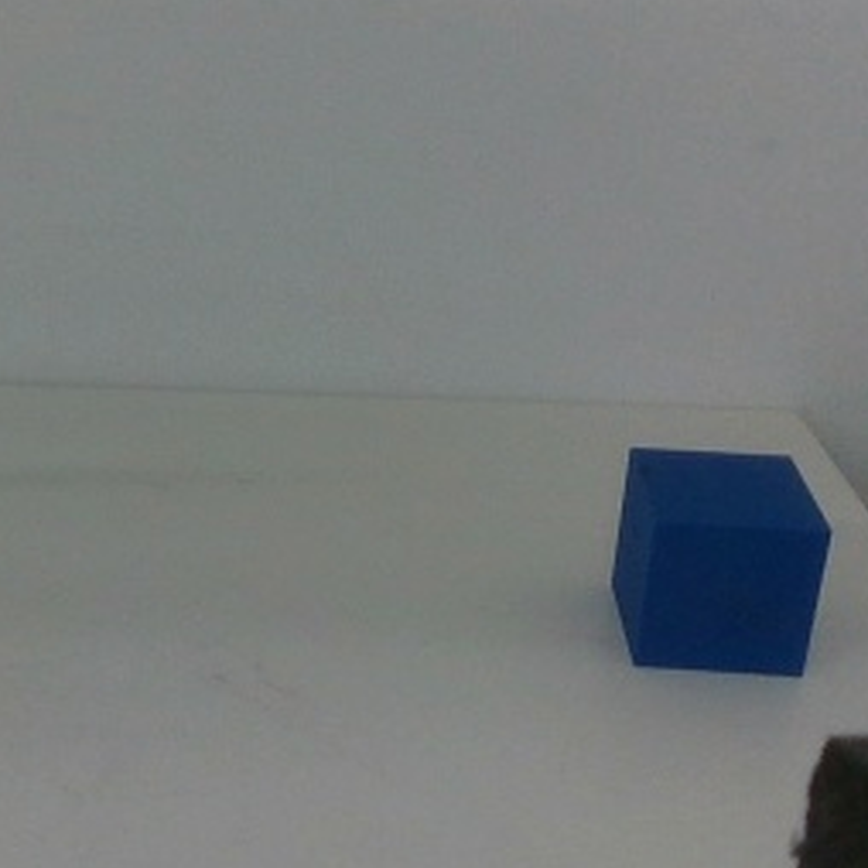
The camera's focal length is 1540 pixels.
Moving the blue cube at (726, 527) away from the photo's centre by pulling: which side is the puller on, right or left?

right

Moving sideways at a steady speed, the blue cube at (726, 527) would exit the picture slowest by heading which way, left or right?

left

